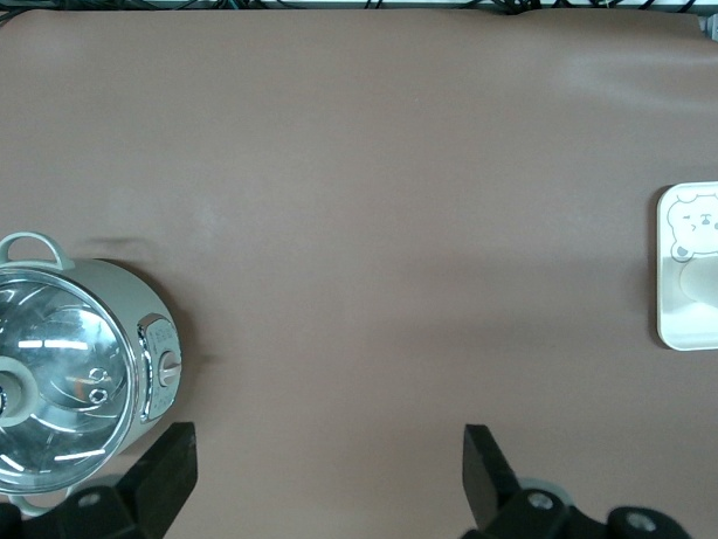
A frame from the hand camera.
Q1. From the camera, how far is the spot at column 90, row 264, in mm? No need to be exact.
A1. 529 mm

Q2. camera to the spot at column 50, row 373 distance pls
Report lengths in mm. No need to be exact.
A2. 521 mm

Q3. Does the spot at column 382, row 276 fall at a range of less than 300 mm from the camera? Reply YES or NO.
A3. NO

